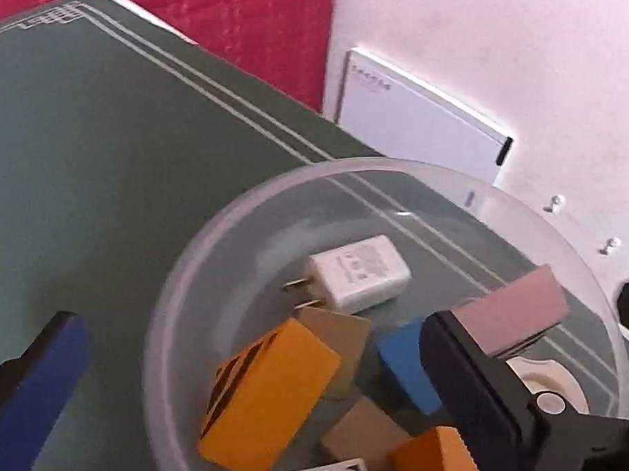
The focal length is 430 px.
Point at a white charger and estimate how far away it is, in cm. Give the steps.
Position in the image: (358, 271)
Edge pixels: (308, 291), (405, 263)
Apparent size = sqrt((405 - 308)**2 + (291 - 263)**2) = 101 px
Actual size ~ 4.9 cm
Depth = focal length * actual size / apparent size = 430 * 4.9 / 101 = 20.9 cm
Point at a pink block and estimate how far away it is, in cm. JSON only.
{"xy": [516, 306], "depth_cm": 17.1}
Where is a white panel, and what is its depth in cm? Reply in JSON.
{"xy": [420, 120], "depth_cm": 82.2}
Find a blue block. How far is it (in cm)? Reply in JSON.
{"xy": [402, 364], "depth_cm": 16.0}
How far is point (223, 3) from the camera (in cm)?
66.1
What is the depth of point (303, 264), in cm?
21.6
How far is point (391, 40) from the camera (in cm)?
81.0
